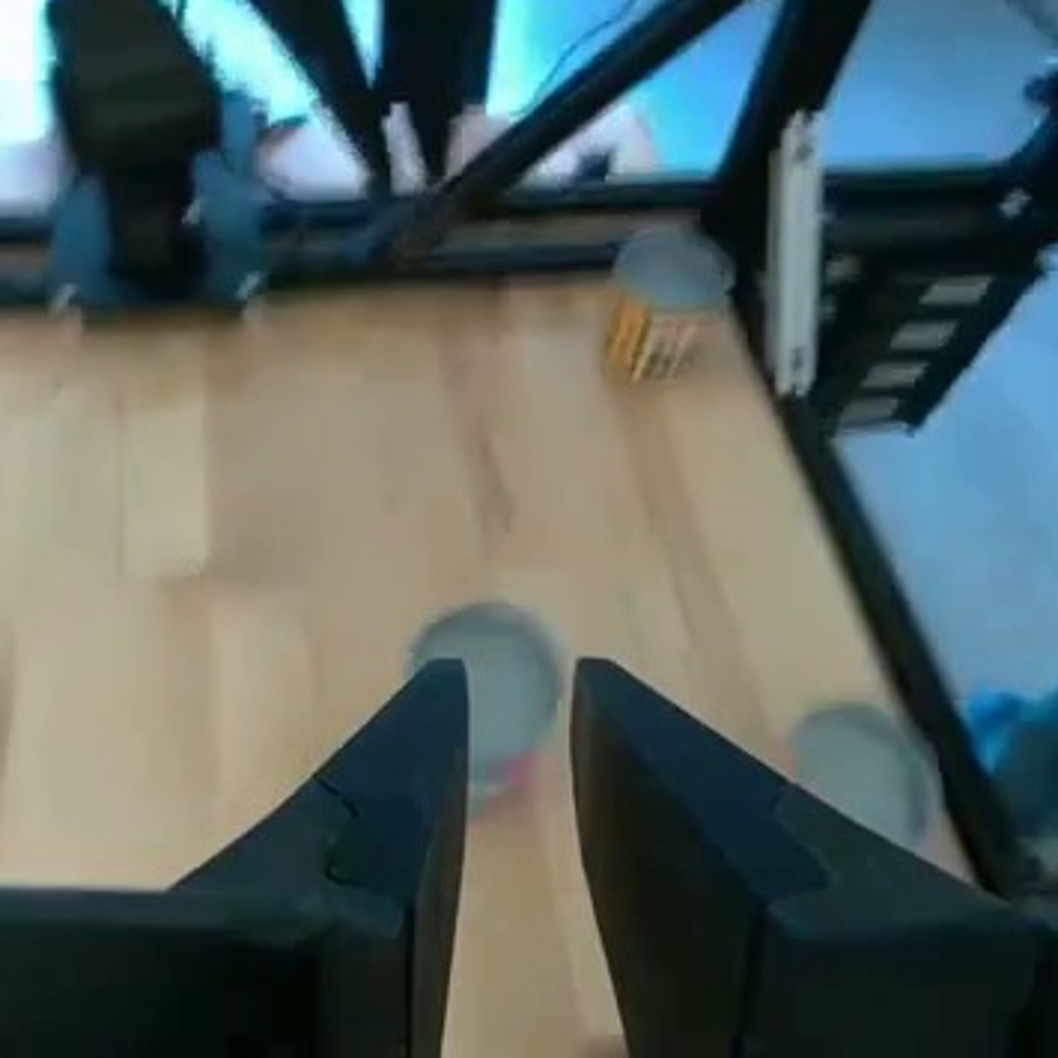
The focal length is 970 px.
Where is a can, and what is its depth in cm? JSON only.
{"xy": [669, 266], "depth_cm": 55.8}
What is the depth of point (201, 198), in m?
0.58
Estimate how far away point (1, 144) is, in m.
0.65
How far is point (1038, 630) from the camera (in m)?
1.45
